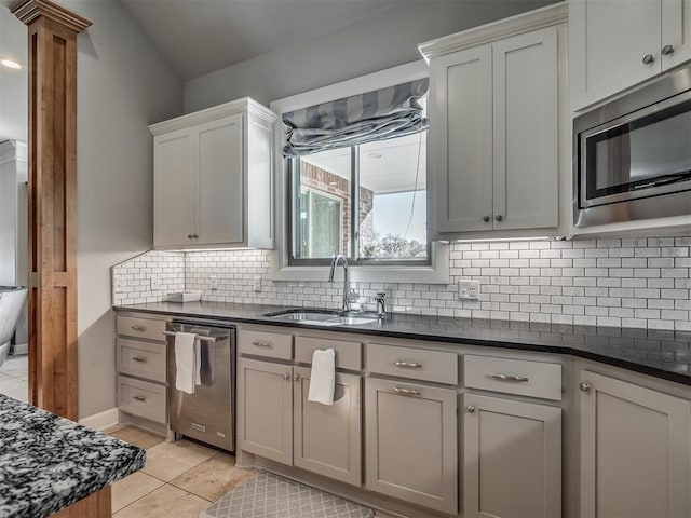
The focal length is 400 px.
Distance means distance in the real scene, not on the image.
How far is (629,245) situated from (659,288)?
0.24m

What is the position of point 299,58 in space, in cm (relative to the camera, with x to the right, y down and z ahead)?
(-35, -153, 306)

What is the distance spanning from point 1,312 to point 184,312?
6.17 feet

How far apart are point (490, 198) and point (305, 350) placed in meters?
1.27

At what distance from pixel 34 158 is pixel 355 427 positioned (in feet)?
9.04

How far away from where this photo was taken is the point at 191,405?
2.63m

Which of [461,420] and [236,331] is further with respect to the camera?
[236,331]

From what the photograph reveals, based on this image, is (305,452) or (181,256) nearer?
(305,452)

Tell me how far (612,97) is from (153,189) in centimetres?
324

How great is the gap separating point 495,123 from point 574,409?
4.50ft

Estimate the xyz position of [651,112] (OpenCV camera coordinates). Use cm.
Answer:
(113, -54, 148)

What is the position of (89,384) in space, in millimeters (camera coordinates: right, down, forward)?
(-1884, 924, 2930)

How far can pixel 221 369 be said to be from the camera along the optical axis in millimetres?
2469

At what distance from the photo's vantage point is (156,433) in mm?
2920

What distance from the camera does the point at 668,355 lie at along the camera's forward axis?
141cm

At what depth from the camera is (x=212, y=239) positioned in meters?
3.00

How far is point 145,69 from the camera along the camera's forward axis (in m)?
3.35

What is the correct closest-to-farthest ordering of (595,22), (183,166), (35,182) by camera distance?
(595,22) < (35,182) < (183,166)

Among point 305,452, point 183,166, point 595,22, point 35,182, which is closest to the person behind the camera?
point 595,22

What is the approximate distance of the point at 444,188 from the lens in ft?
7.11

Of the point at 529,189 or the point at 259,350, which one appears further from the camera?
the point at 259,350

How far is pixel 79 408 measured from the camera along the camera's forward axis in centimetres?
286

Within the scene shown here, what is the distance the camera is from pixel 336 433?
208cm
